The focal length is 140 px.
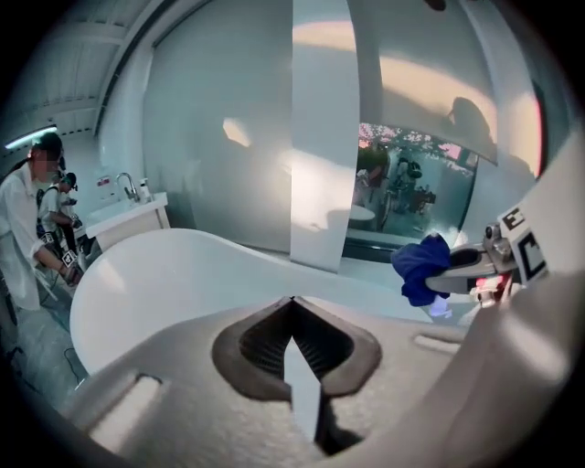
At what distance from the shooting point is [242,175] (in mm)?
655

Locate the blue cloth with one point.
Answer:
(422, 268)

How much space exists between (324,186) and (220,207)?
0.63 m

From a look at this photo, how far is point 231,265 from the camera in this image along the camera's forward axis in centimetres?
59.9

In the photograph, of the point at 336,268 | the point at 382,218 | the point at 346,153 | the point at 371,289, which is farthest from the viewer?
the point at 382,218

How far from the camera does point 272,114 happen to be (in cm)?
49.9

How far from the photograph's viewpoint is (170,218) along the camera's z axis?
0.98 meters

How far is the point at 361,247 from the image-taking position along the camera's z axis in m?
0.76

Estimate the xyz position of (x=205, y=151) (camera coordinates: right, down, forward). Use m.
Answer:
(-0.503, -0.465, 0.650)

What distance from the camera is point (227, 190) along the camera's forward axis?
71.3cm

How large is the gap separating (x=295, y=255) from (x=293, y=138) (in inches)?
17.14

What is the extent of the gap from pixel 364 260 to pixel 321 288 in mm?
391

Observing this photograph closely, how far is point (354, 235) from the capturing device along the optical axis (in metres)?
0.77

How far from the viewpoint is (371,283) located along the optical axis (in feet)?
1.51

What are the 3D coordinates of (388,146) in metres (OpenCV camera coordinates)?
(0.440, -0.389, 0.493)

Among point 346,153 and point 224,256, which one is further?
point 224,256

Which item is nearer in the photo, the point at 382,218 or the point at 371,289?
the point at 371,289

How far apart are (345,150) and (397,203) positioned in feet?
1.59
